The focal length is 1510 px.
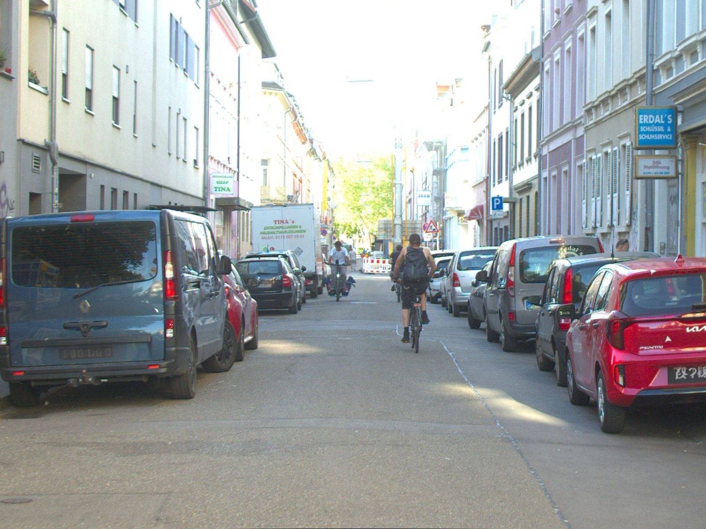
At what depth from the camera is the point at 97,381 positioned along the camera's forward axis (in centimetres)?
1455

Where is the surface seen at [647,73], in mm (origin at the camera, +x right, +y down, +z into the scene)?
(6484, -4187, 33284)

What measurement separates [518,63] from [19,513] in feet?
191

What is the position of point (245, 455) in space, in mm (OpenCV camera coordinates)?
(-773, 1370, 10918)

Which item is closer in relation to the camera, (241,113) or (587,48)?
(587,48)

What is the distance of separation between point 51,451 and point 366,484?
2835mm

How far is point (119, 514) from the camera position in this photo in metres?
8.62

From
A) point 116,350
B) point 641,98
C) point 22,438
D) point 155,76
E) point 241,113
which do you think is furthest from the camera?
point 241,113

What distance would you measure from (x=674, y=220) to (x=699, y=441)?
17725 millimetres

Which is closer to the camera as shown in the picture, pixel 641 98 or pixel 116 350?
pixel 116 350

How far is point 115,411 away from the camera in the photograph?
1446cm

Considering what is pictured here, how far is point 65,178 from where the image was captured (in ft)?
93.2

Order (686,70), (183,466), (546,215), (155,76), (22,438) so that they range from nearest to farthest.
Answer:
(183,466)
(22,438)
(686,70)
(155,76)
(546,215)

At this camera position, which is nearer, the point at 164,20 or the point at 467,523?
the point at 467,523

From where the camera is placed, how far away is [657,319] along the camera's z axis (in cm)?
1294

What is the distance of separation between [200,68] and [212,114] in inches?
125

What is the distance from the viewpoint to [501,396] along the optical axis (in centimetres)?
1627

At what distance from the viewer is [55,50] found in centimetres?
2823

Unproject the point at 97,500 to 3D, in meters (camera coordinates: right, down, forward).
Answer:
(-1.51, 1.39, 8.94)

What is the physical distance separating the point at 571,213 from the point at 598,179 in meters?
5.85

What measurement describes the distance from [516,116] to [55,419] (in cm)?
5376

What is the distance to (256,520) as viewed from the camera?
832 cm

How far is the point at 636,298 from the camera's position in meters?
13.2
